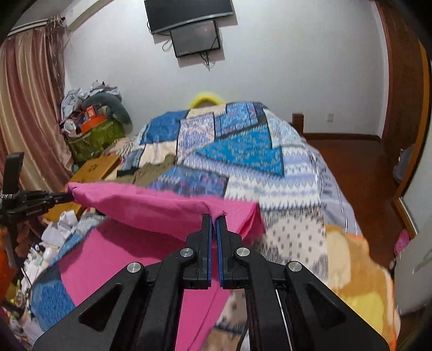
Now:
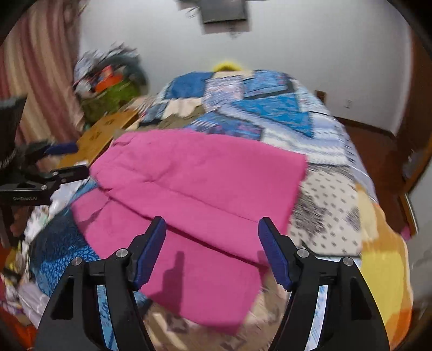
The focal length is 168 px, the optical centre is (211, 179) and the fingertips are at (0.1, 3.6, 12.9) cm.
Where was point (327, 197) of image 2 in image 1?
[293, 247]
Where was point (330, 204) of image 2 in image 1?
[296, 254]
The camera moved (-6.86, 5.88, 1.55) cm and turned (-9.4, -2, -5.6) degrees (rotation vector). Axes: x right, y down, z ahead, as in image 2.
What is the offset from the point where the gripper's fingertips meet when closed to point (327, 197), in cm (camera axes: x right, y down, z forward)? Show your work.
Same point in image 1: (293, 247)
Lens distortion: too large to triangulate
Depth ~ 25.3 cm
Right of the camera ~ 21.4 cm
Down from the camera ~ 3.3 cm
From the fingertips = (right, down, depth) - fingertips = (21.4, 3.3, 25.3) - (0.1, 3.6, 12.9) = (21.3, -0.3, 12.4) cm
Between the fingers? no
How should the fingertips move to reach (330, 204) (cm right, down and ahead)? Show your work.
Same point in image 1: (296, 254)
Lens distortion: too large to triangulate
Depth ~ 24.1 cm
Right of the camera ~ 21.3 cm
Down from the camera ~ 4.4 cm
From the fingertips = (right, down, depth) - fingertips = (21.3, 4.4, 24.1) - (0.1, 3.6, 12.9) = (21.2, 0.8, 11.2) cm
Between the fingers? no
